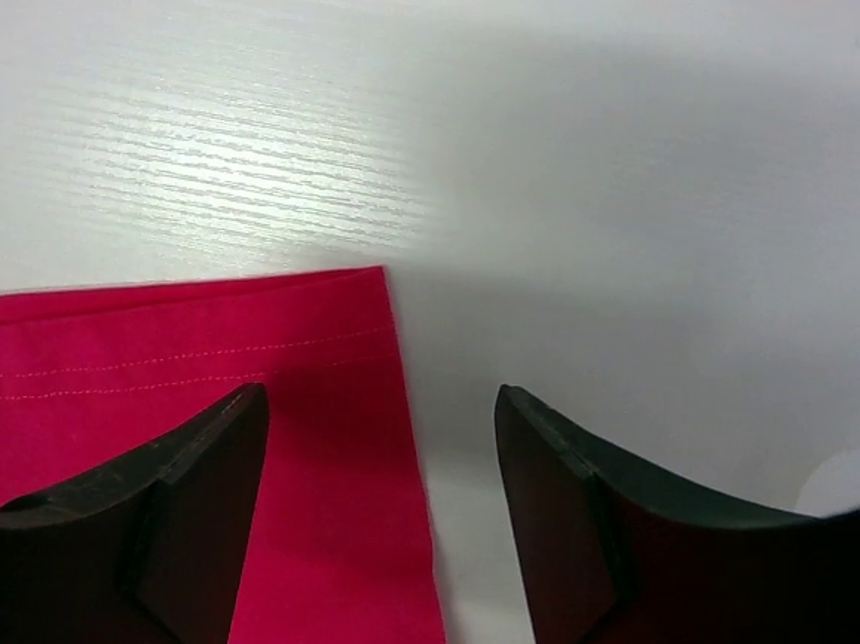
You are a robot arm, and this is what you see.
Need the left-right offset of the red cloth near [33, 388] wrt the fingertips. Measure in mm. left: 92
